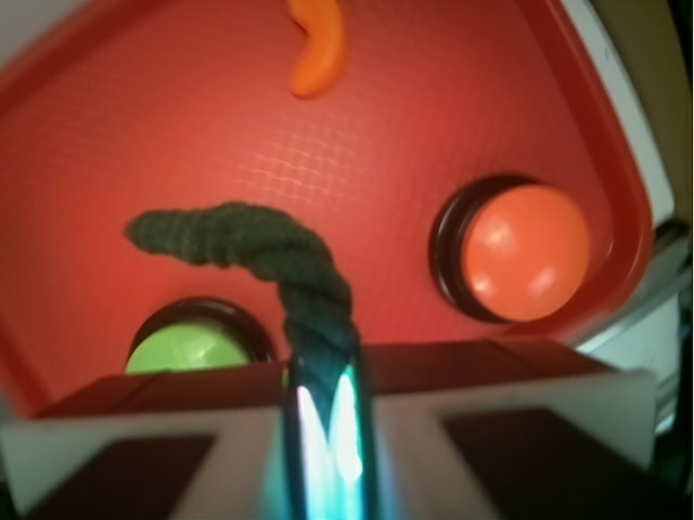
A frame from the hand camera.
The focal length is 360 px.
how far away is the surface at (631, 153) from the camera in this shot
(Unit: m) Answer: Roughly 0.20 meters
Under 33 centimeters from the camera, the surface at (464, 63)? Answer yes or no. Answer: Yes
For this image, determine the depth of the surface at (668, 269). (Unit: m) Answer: Roughly 0.23 meters
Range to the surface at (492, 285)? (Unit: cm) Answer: Roughly 19 centimeters
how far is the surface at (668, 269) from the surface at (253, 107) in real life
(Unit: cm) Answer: Roughly 30 centimeters
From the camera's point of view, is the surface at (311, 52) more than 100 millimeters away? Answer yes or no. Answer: Yes
